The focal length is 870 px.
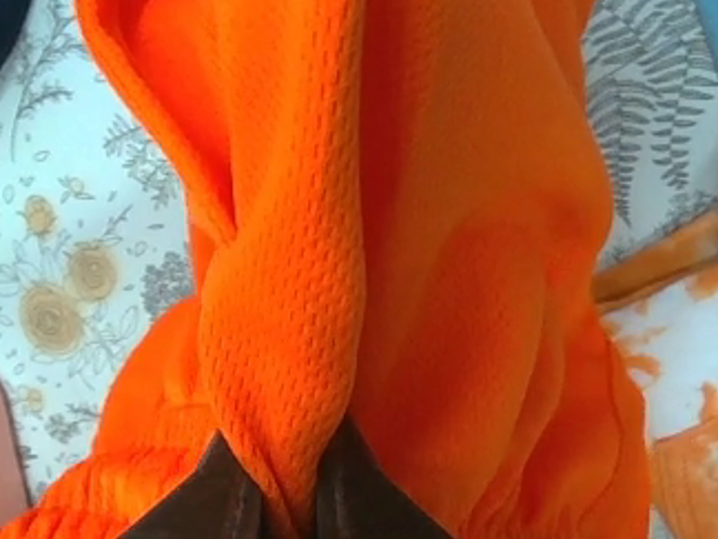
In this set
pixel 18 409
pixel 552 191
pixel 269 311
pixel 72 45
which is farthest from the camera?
pixel 18 409

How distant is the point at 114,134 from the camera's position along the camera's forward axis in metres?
0.401

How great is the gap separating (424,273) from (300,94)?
0.160 feet

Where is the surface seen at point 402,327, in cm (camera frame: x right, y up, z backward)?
(0.7, -1.0, -14.7)

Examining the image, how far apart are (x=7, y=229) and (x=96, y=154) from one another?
0.072 m

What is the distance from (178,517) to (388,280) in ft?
0.189

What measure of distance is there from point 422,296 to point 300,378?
44 millimetres

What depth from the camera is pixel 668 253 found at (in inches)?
12.84

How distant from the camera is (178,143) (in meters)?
0.133

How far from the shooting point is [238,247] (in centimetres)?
11.2

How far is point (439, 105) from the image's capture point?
13.2 centimetres

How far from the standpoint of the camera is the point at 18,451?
47.8 cm

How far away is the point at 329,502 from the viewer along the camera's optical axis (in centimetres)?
9.7

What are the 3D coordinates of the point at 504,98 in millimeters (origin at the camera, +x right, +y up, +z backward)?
(24, 29, -151)

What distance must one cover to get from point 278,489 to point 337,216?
3.5cm

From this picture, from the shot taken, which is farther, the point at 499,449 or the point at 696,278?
the point at 696,278

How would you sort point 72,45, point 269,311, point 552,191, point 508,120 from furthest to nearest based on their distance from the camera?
point 72,45, point 552,191, point 508,120, point 269,311

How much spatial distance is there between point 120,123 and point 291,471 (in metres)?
0.319

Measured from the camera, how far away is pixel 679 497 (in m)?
0.329

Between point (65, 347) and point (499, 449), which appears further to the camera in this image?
point (65, 347)

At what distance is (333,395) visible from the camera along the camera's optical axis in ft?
0.369

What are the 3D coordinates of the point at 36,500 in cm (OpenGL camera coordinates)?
(-18.5, -13.2, -48.3)

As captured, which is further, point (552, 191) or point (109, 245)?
point (109, 245)
